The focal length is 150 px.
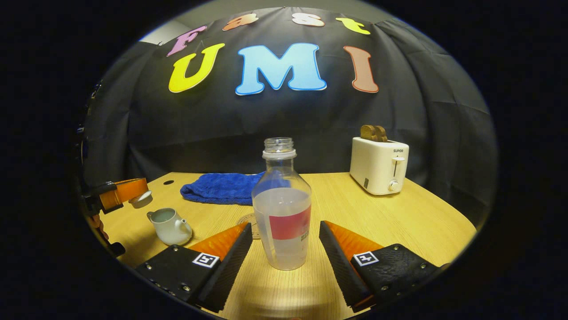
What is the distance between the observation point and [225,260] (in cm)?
6.8

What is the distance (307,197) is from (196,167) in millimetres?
627

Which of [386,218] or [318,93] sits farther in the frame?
[318,93]

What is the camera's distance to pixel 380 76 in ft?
1.340

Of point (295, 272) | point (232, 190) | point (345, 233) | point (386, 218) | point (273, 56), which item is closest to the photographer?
point (345, 233)

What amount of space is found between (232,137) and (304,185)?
1.547 feet

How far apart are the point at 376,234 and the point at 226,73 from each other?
73.5cm

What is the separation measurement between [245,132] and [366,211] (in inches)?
18.87

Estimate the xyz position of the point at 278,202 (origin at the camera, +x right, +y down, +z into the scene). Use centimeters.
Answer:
(-0.4, 3.4, 10.7)

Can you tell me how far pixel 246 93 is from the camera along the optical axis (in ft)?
1.508

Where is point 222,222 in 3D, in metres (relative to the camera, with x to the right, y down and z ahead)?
(-0.132, 0.141, 0.259)

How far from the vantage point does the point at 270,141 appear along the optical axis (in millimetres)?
116

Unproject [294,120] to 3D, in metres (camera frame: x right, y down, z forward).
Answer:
(0.035, -0.176, 0.487)

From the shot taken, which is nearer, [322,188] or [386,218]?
[386,218]

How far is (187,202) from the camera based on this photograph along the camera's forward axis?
335 mm

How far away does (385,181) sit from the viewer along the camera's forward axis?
28.4cm

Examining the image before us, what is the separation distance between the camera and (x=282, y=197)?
0.353 ft

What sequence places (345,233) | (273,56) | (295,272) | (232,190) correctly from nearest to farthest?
(345,233), (295,272), (232,190), (273,56)

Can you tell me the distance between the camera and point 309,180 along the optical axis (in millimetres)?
482

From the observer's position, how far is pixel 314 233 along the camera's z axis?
22.2 cm

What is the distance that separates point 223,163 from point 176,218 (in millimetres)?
396

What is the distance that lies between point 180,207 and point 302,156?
1.493 ft

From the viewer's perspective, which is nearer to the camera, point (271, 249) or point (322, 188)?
point (271, 249)
